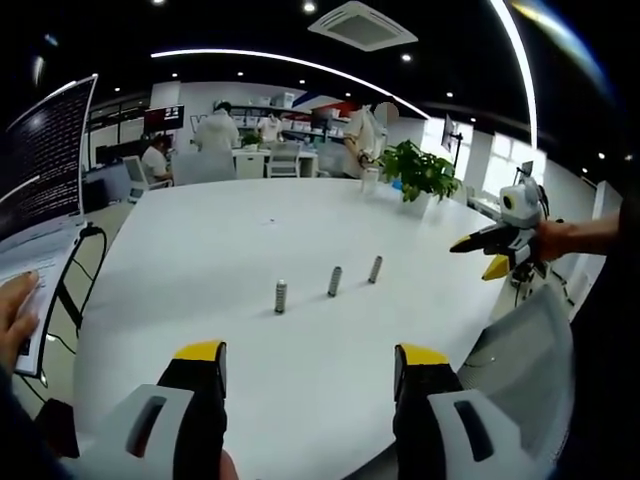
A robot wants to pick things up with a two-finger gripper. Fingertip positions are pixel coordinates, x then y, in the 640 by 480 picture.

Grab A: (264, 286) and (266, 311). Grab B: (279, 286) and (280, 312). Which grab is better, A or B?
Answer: B

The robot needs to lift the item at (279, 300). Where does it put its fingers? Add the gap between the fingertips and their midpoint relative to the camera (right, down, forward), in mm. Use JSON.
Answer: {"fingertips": [[269, 298], [292, 298]], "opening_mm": 34, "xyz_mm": [-50, 72, 304]}

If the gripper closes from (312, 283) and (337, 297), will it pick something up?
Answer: No

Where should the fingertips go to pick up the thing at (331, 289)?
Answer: [[322, 279], [346, 286]]

